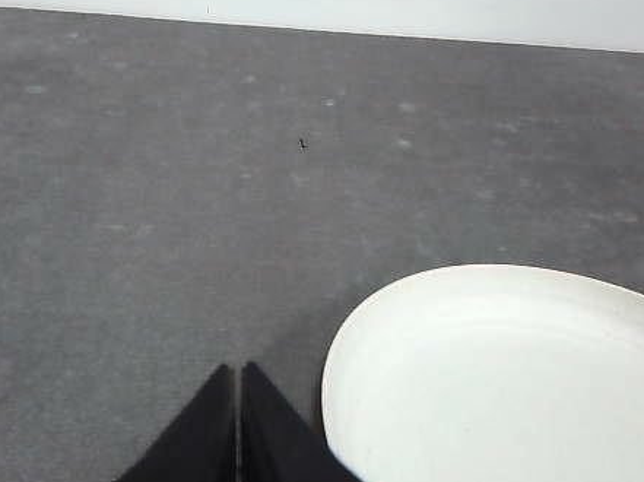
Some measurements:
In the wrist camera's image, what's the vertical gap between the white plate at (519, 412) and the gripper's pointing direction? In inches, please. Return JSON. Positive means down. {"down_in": 3.9}
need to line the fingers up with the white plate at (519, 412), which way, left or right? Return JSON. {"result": "right"}
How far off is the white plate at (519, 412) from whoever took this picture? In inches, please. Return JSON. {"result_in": 10.9}
